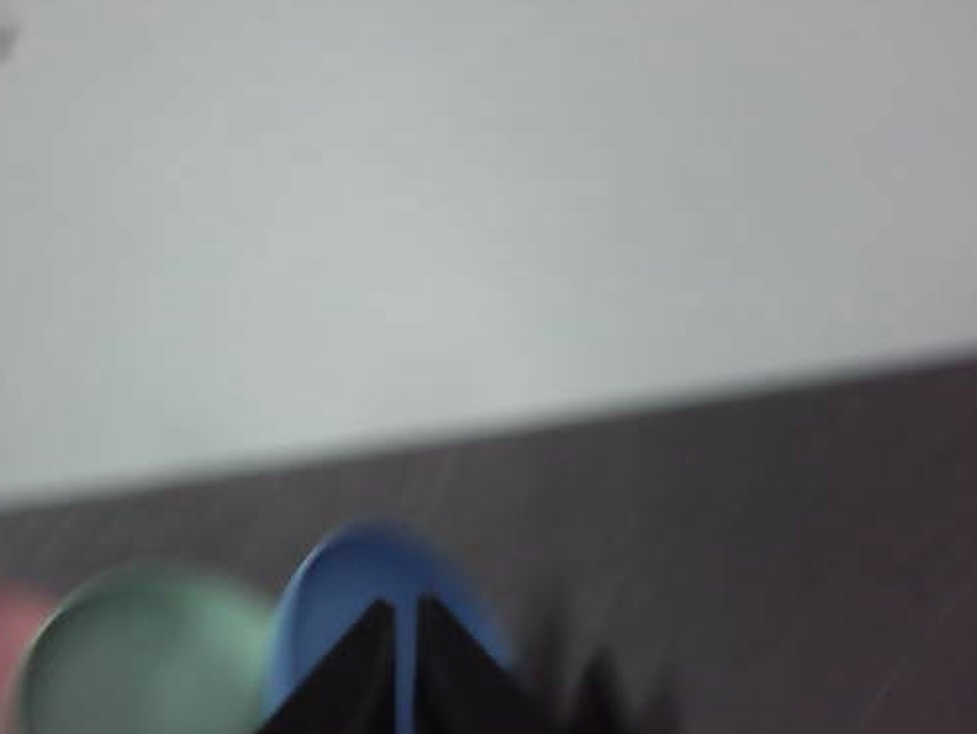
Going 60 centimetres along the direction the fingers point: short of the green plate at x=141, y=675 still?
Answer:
no
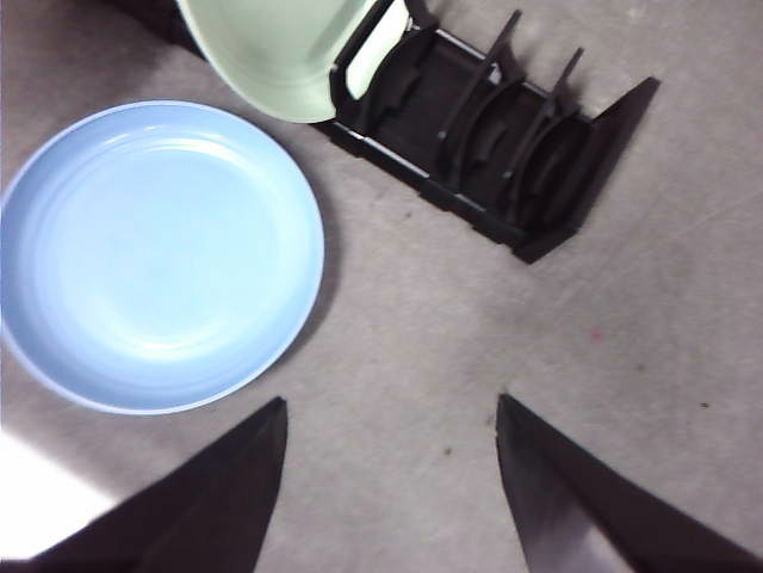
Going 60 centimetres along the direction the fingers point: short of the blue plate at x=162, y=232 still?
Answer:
no
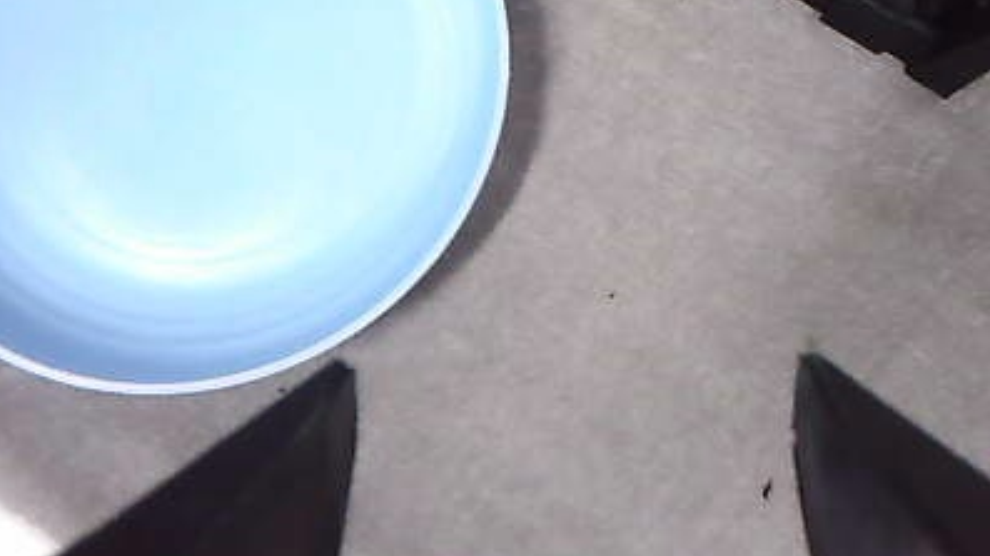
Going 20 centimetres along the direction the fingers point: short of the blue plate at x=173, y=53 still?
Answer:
yes
